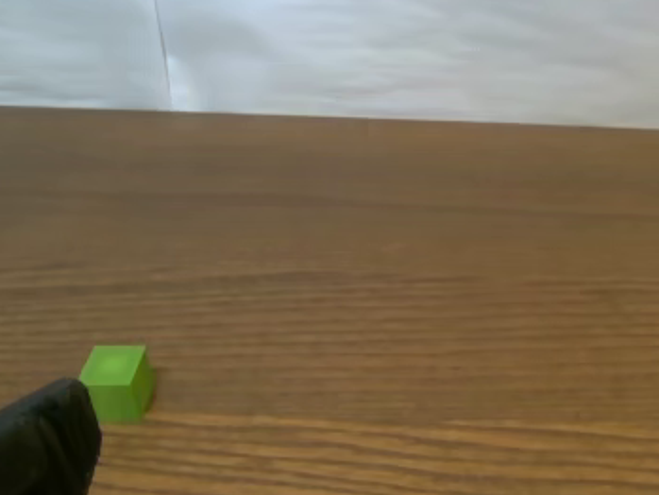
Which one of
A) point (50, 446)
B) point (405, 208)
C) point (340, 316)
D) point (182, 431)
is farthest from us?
point (405, 208)

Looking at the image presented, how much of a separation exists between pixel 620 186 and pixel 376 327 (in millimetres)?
276

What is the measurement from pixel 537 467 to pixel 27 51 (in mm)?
603

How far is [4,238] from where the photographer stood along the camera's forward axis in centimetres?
46.3

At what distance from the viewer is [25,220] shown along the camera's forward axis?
0.484 meters

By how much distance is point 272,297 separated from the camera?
0.397 meters

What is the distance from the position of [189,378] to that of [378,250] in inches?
6.28

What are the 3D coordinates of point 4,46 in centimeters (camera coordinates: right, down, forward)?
(-31.6, -19.8, 63.4)

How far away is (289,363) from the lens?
1.143ft

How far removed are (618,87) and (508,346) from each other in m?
0.362

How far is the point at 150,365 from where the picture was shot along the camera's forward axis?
1.162ft

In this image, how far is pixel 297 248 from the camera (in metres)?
0.443

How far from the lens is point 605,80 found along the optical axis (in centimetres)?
57.7

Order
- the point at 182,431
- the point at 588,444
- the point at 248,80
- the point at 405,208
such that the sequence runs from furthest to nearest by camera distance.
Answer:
1. the point at 248,80
2. the point at 405,208
3. the point at 182,431
4. the point at 588,444

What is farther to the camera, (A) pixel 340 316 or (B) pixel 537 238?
(B) pixel 537 238

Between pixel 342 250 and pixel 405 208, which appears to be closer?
pixel 342 250

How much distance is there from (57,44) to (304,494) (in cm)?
52.8

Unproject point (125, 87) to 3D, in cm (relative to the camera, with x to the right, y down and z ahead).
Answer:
(-20.3, -16.2, 64.4)

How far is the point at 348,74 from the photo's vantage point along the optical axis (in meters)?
0.606

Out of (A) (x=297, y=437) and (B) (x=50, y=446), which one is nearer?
(B) (x=50, y=446)

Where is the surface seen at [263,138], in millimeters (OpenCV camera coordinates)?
(-60, -103, 591)

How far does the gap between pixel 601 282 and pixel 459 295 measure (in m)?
0.098

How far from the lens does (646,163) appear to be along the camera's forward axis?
535 millimetres
